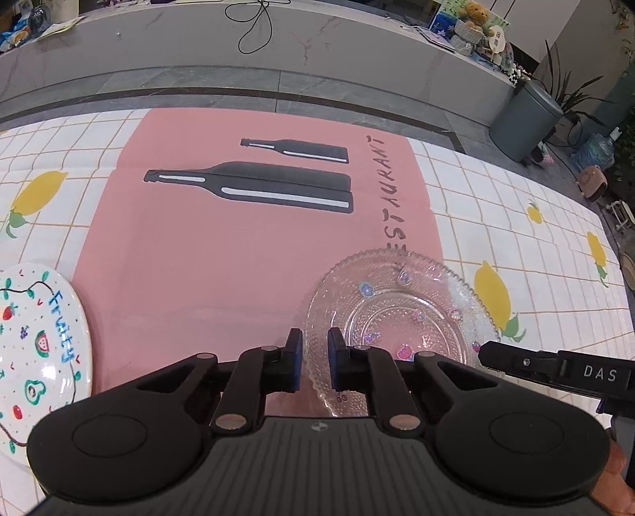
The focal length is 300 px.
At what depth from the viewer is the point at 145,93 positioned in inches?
33.00

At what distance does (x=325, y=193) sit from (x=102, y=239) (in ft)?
0.60

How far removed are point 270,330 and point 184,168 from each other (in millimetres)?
152

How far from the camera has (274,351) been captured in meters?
0.10

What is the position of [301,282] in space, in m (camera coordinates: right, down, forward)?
(-0.011, 0.011, 0.199)

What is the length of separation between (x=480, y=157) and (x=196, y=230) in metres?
1.28

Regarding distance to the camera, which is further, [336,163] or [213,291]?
[336,163]

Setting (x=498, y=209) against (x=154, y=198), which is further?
(x=498, y=209)

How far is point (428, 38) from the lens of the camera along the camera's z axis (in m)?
0.95

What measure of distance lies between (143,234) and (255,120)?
0.16 m

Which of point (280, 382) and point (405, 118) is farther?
point (405, 118)

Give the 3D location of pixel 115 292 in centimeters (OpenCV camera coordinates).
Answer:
(-13.6, 1.8, 16.4)

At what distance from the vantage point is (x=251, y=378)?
0.08 m

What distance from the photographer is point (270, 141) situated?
0.835 ft

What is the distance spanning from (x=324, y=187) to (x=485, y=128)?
1517mm

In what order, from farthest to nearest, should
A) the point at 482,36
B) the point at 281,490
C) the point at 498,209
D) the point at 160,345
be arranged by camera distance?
the point at 482,36
the point at 498,209
the point at 160,345
the point at 281,490

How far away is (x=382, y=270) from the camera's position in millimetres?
205

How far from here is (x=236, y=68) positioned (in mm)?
999

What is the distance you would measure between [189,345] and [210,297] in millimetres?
34

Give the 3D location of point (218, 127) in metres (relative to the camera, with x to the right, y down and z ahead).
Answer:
(-0.096, -0.133, 0.250)

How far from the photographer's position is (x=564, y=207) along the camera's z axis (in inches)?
14.65

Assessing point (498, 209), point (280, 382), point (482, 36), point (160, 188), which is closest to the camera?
point (280, 382)

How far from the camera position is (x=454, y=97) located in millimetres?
1146
